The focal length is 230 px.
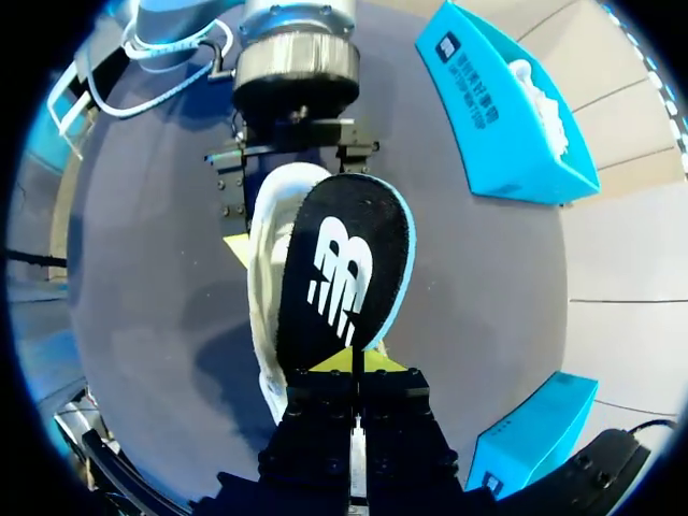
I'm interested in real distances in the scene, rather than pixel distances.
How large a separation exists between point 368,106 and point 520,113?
0.638 feet

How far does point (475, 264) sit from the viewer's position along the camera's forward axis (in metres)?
0.277

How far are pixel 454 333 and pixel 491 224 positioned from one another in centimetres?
16.9

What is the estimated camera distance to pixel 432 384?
0.826 feet

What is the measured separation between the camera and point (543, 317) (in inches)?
13.02

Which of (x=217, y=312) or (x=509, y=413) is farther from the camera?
(x=509, y=413)

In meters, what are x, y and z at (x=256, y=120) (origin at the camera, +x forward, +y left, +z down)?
(0.108, 0.063, -0.088)

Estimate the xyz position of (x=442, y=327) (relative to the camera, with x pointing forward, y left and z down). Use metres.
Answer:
(0.258, -0.102, 0.077)

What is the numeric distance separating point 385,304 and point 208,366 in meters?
0.211

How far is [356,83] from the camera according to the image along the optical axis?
0.082 m

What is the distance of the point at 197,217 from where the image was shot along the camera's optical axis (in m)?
0.187

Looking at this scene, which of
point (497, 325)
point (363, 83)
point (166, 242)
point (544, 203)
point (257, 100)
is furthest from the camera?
point (544, 203)

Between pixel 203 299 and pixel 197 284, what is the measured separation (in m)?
0.017

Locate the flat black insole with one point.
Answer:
(345,269)

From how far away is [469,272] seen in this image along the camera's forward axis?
0.273 meters

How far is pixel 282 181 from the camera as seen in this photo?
0.103 m

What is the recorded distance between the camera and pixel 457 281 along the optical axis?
267 millimetres

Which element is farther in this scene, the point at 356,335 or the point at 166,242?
the point at 166,242
